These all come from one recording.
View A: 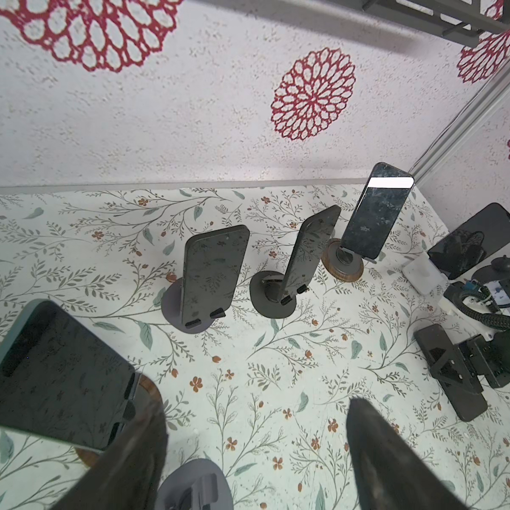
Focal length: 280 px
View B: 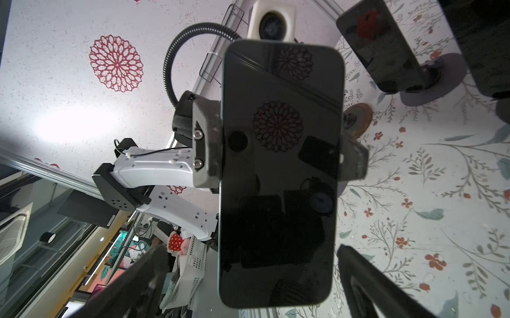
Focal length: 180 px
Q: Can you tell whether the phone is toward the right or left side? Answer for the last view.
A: right
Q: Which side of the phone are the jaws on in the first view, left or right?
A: right
